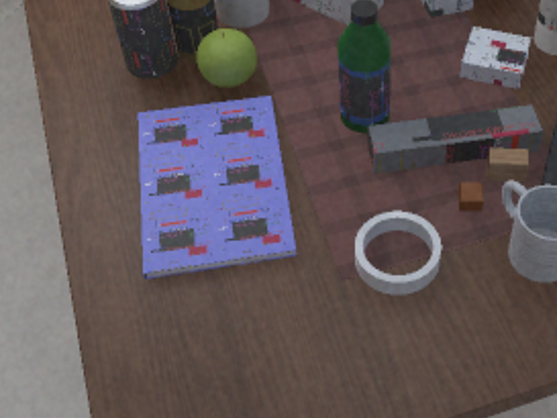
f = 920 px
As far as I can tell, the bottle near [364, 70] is 103.2 centimetres from the camera.
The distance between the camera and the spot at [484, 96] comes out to 113.8 centimetres.
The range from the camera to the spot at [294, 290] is 98.8 centimetres.
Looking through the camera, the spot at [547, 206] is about 97.2 centimetres away.
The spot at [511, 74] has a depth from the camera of 112.6 centimetres.
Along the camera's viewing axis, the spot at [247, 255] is 100.6 centimetres out.
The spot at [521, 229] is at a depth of 92.5 centimetres.
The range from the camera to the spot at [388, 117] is 112.1 centimetres.
